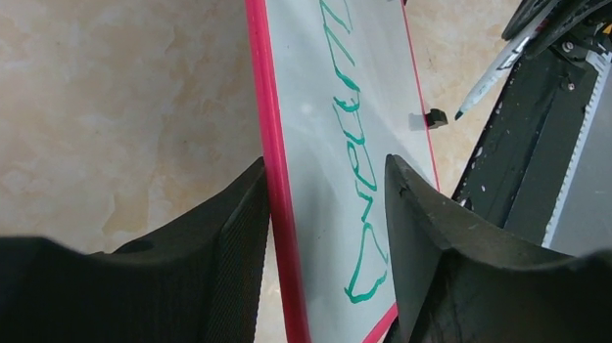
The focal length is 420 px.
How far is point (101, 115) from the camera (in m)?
0.330
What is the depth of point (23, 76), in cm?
31.6
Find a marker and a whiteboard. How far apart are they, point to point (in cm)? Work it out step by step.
Marker: pixel (507, 57), depth: about 24.2 cm
Whiteboard: pixel (338, 89), depth: about 19.7 cm
Gap in the image plane: about 10.0 cm
Depth gap = 24.2 - 19.7 = 4.5 cm
Total distance = sqrt(gap in the image plane^2 + depth gap^2) = sqrt(10.0^2 + 4.5^2) = 11.0 cm
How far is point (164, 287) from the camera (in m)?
0.048
